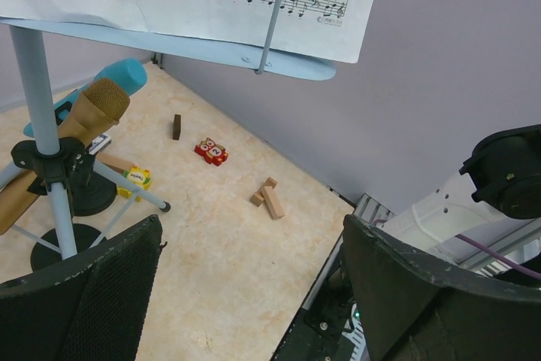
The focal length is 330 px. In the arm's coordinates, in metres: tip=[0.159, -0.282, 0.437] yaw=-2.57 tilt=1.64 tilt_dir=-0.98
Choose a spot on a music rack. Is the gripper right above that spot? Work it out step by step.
Music rack: pixel (34, 83)
Where the gripper would land: below the picture
Error right in the picture ≈ -0.157 m
Error up in the picture ≈ 0.134 m
Picture right, in the arm's axes = (cos(yaw), sin(yaw)) = (cos(-2.57), sin(-2.57)) = (-0.841, -0.541)
Picture up, in the arm's axes = (-sin(yaw), cos(yaw)) = (0.541, -0.841)
Move = error right × picture right + error up × picture up = -0.157 × (-0.841, -0.541) + 0.134 × (0.541, -0.841) = (0.205, -0.028) m
Goal = tip + move = (0.159, -0.282) + (0.205, -0.028) = (0.364, -0.310) m
Distance to move = √(0.205² + (-0.028)²) = 0.207 m
Lined up (within 0.02 m)? 0.207 ≥ 0.02, so no
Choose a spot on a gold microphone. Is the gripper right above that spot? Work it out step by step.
Gold microphone: pixel (79, 121)
Where the gripper would land: below the picture
Error right in the picture ≈ -0.150 m
Error up in the picture ≈ 0.194 m
Picture right, in the arm's axes = (cos(yaw), sin(yaw)) = (cos(-2.57), sin(-2.57)) = (-0.841, -0.541)
Picture up, in the arm's axes = (-sin(yaw), cos(yaw)) = (0.541, -0.841)
Move = error right × picture right + error up × picture up = -0.150 × (-0.841, -0.541) + 0.194 × (0.541, -0.841) = (0.231, -0.082) m
Goal = tip + move = (0.159, -0.282) + (0.231, -0.082) = (0.390, -0.364) m
Distance to move = √(0.231² + (-0.082)²) = 0.245 m
Lined up (within 0.02 m)? 0.245 ≥ 0.02, so no
